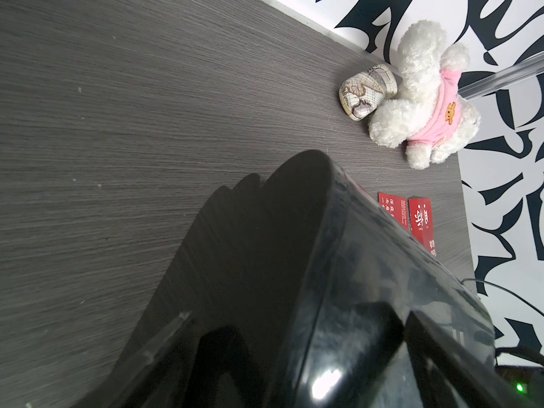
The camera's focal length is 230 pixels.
The approach-axis offset between the TCP and the white plush toy at (426,115) is 374 mm.
Lining the jaws up with the white plush toy at (426,115) requires a translation of 236 mm to the right and 23 mm up.
